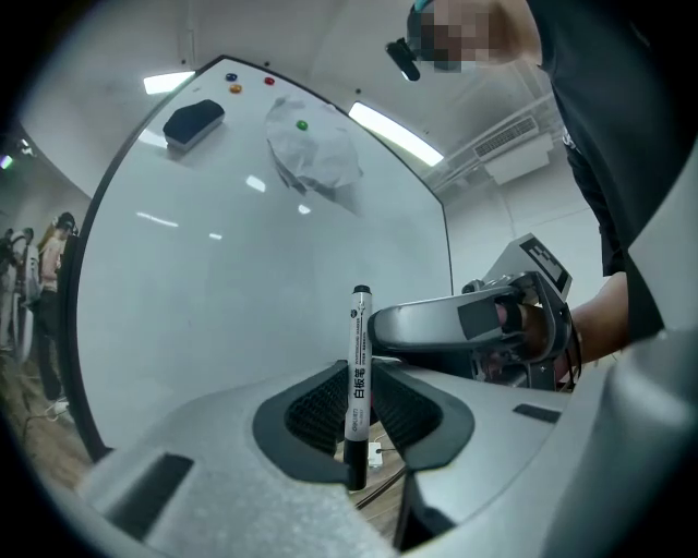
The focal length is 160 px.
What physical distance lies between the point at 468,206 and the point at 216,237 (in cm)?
324.9

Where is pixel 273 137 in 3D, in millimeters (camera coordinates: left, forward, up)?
(162, 257, 289)

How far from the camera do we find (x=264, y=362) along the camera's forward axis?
22.9cm

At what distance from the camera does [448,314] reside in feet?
0.288

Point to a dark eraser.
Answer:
[194,119]

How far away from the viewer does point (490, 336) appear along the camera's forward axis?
0.077m

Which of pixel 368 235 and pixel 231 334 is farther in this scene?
pixel 368 235

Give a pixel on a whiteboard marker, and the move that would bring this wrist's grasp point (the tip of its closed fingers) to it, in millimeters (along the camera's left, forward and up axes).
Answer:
(357, 371), offset (5, -6, -10)

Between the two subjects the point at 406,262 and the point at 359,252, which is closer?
the point at 359,252

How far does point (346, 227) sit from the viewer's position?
37.0 centimetres

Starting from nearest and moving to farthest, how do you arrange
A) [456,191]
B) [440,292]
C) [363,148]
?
1. [363,148]
2. [440,292]
3. [456,191]

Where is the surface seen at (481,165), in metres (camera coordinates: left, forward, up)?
(-1.767, 1.646, 1.562)

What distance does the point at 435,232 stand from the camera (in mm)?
748

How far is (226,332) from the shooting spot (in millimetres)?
199

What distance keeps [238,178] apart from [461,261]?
9.648ft

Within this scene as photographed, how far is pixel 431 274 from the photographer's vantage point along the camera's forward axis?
2.137ft

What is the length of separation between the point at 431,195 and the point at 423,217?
0.246 meters

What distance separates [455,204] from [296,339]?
10.765 ft

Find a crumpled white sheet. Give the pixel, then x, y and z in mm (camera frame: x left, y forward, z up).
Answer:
[312,152], at (90, 313, 287)

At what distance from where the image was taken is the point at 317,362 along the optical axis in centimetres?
28.9
